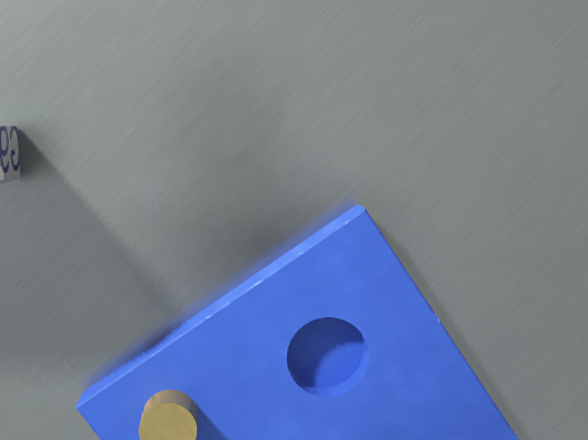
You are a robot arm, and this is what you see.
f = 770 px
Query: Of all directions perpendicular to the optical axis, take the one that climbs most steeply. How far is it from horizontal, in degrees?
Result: 9
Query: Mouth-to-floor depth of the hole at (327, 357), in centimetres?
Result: 0.8
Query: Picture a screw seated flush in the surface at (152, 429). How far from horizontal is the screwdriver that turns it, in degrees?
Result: 90
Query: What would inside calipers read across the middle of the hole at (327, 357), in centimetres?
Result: 2.4
